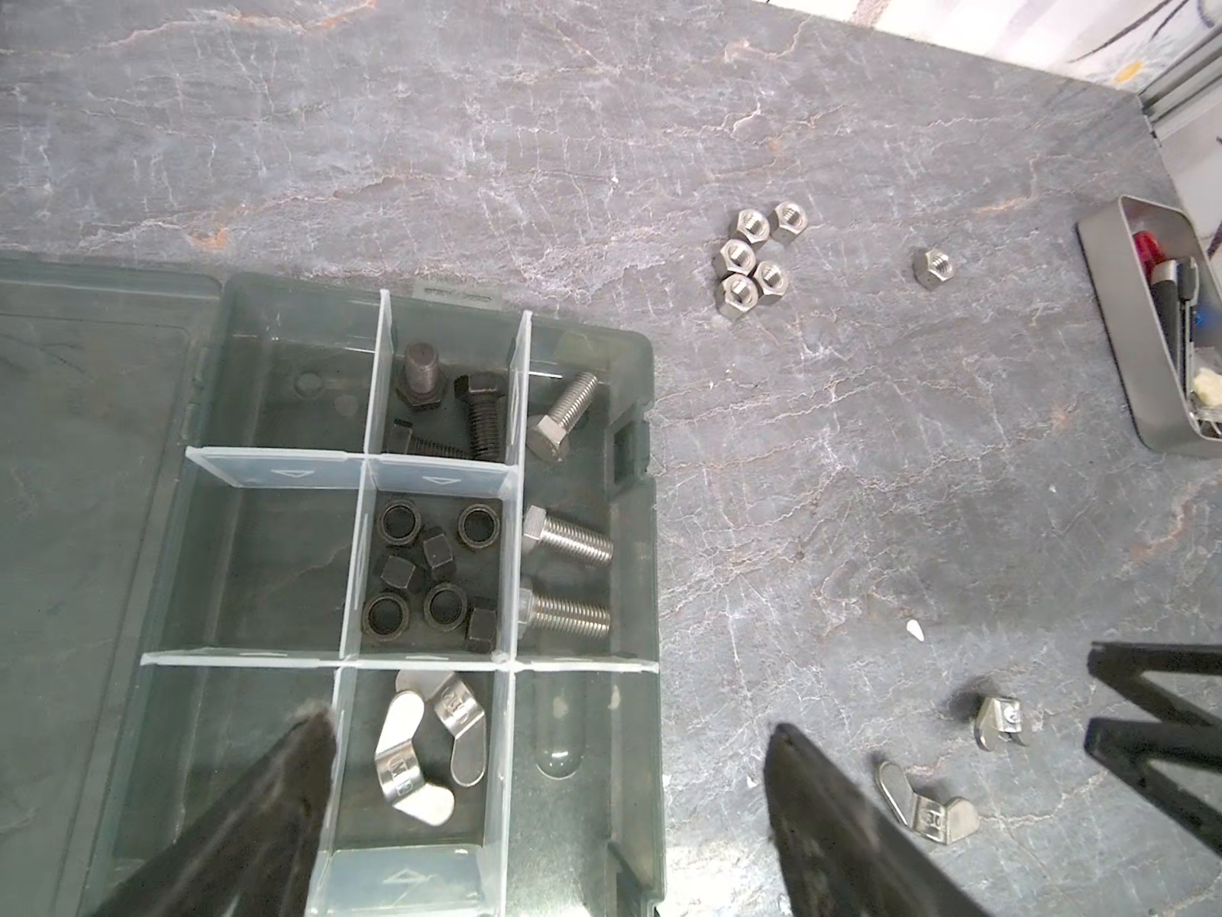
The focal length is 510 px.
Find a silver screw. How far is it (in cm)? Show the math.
Pixel: (544, 613)
Edges: (517, 606), (609, 612)
Size in pixels = √((609 − 517)² + (612 − 606)²) = 92 px
True size ≈ 4.5 cm
Depth = focal length × true size ÷ size in pixels = 510 × 4.5 ÷ 92 = 24.9 cm
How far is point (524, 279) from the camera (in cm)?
31.0
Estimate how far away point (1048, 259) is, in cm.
42.7
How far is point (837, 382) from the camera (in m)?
0.342
